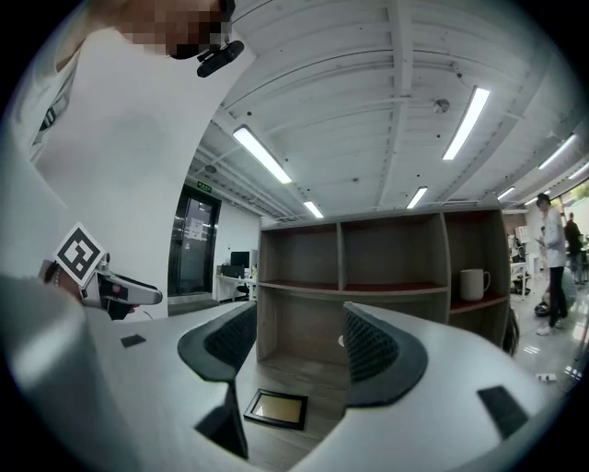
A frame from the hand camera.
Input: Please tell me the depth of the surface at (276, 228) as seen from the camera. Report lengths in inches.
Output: about 20.8 in
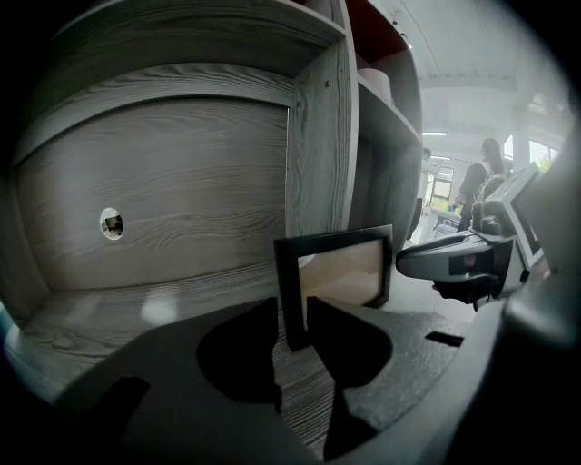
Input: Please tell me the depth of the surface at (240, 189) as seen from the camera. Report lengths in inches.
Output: about 7.9 in
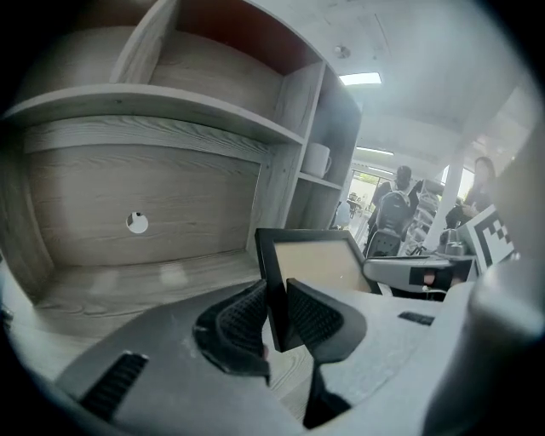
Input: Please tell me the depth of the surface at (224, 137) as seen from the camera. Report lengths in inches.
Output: about 9.5 in
